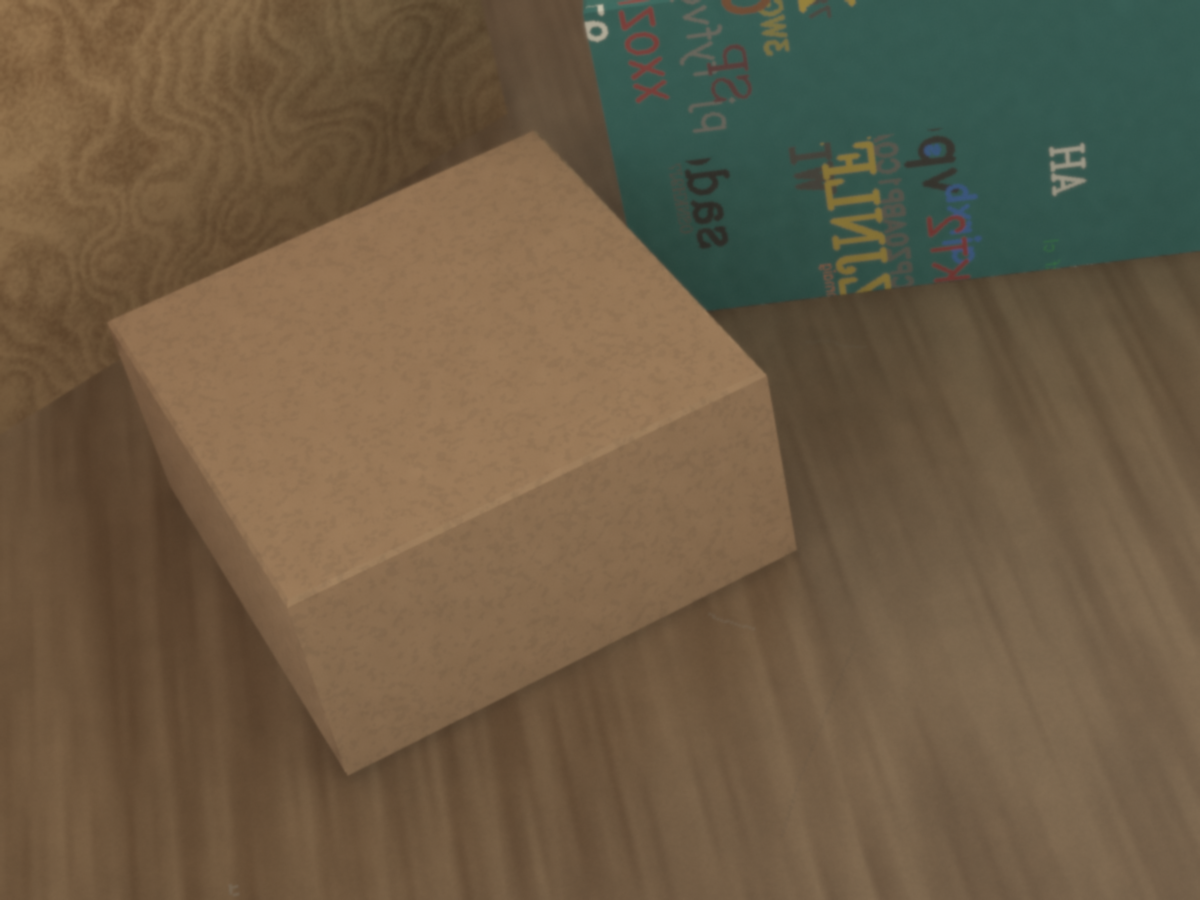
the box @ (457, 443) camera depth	0.457 metres
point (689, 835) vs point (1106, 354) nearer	point (689, 835)
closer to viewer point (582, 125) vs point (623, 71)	point (623, 71)
